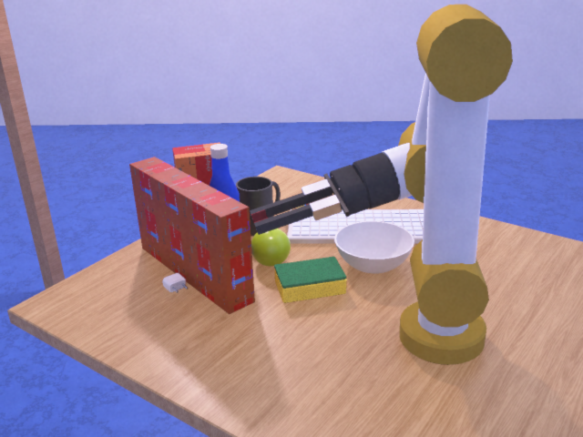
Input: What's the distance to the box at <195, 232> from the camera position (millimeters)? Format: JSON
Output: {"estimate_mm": 1065}
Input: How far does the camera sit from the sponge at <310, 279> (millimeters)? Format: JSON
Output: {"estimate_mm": 1087}
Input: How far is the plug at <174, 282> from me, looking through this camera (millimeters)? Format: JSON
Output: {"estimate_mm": 1122}
